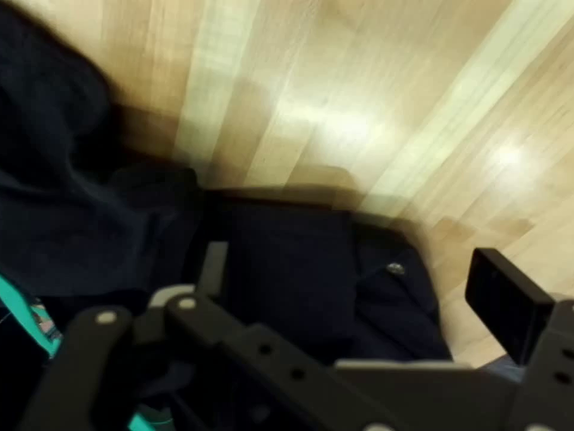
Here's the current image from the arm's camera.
<question>Please estimate how far the surface at <19, 258> lies from the surface at <159, 306>. (Unit: centimeters)</question>
<answer>About 25 centimeters</answer>
<question>Looking at this photo, what's the depth of the dark navy cloth @ <294, 269>? (Unit: centimeters)</question>
<answer>About 31 centimeters</answer>
<question>How much distance separates the camera from the surface at <313, 193>? (Unit: centimeters)</question>
<answer>About 32 centimeters</answer>
<question>Please give distance of the teal strip @ <6, 294> from the dark navy cloth @ <294, 269>. (Unit: centimeters)</question>
<answer>About 23 centimeters</answer>
<question>Depth to the teal strip @ <6, 294>, please. (Unit: centimeters)</question>
<answer>About 34 centimeters</answer>
<question>Can you see whether the surface at <19, 258> or the surface at <570, 33> is farther from the camera?</question>
<answer>The surface at <19, 258></answer>
<question>please estimate depth for the surface at <48, 293>
(Unit: centimeters)</question>
<answer>About 30 centimeters</answer>
<question>Range to the surface at <159, 306>? (Unit: centimeters)</question>
<answer>About 12 centimeters</answer>
